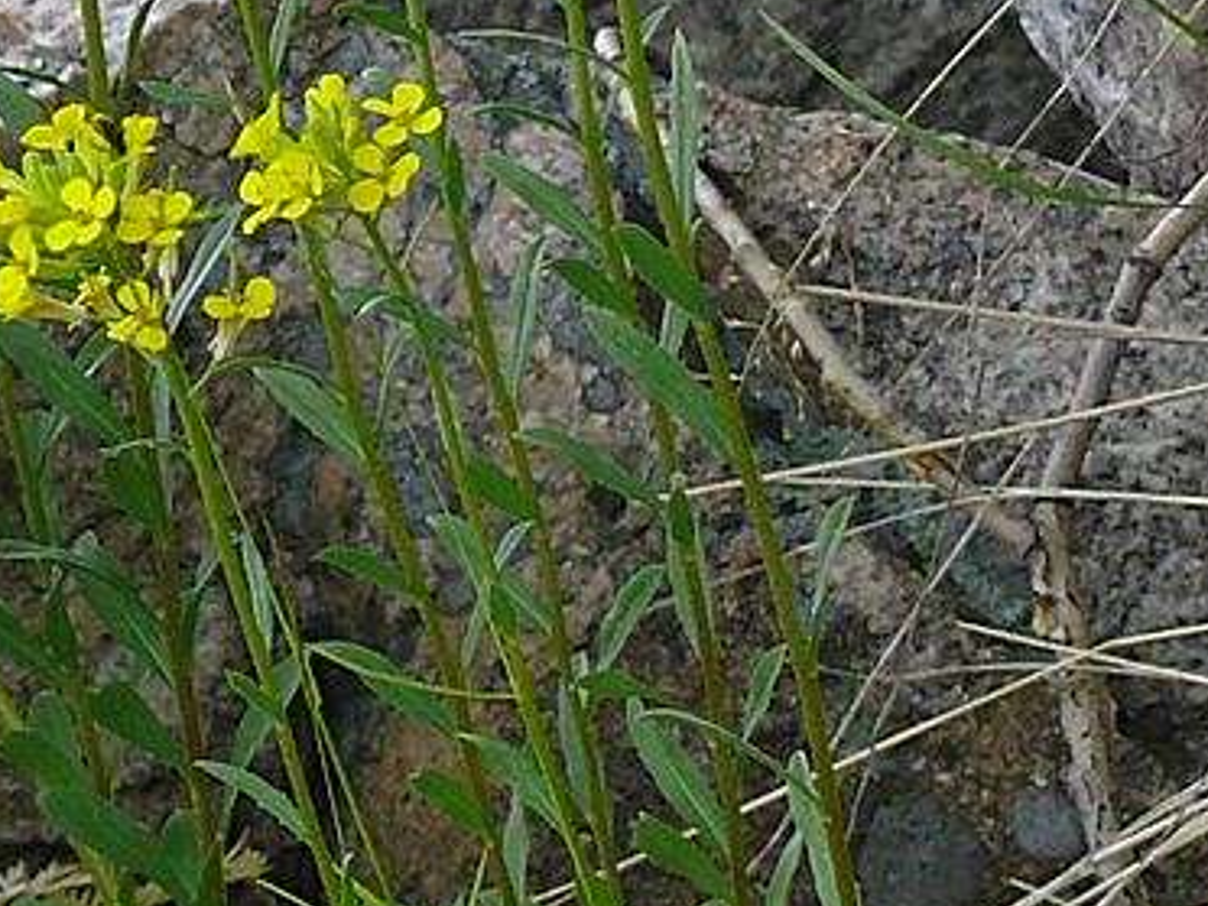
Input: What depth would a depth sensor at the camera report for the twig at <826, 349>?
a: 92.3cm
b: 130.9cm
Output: a
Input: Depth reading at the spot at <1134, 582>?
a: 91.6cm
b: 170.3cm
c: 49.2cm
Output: a
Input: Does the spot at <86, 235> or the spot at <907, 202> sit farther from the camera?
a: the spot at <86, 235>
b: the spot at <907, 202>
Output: b
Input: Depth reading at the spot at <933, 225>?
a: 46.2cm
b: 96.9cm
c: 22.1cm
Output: b
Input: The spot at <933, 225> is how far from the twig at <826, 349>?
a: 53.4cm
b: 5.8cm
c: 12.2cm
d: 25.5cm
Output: b
